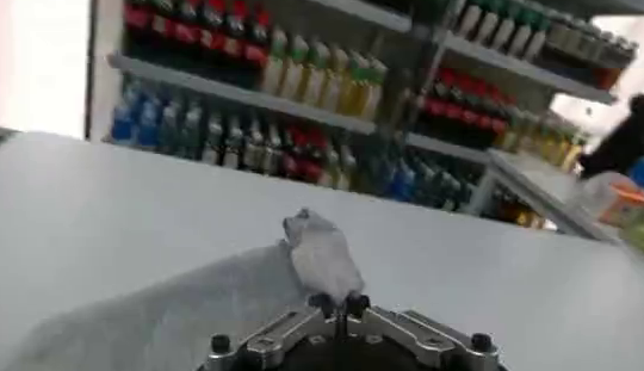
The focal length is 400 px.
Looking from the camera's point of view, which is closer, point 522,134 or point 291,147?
point 291,147

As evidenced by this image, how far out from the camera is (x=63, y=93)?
1762mm

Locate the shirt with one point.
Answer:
(324, 257)

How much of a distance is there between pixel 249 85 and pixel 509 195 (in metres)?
1.205

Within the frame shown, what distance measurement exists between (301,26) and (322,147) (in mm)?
497

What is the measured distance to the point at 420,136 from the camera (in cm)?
149.8

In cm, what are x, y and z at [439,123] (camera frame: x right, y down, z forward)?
(44.7, -23.5, 152.1)

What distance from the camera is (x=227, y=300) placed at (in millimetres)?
350

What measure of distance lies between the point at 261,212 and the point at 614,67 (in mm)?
1715

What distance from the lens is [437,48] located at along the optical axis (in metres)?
1.231

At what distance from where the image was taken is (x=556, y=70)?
1570 mm

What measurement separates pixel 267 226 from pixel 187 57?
37.71 inches

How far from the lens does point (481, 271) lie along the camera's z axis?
0.566m

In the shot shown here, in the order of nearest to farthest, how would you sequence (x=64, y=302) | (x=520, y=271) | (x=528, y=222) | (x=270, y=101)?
(x=64, y=302), (x=520, y=271), (x=270, y=101), (x=528, y=222)

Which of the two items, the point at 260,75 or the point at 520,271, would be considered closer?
the point at 520,271

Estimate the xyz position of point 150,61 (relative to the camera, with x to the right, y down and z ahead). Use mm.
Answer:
(-522, -377, 1202)

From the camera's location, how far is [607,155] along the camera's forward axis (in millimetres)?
1434

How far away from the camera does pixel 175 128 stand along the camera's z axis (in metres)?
1.286
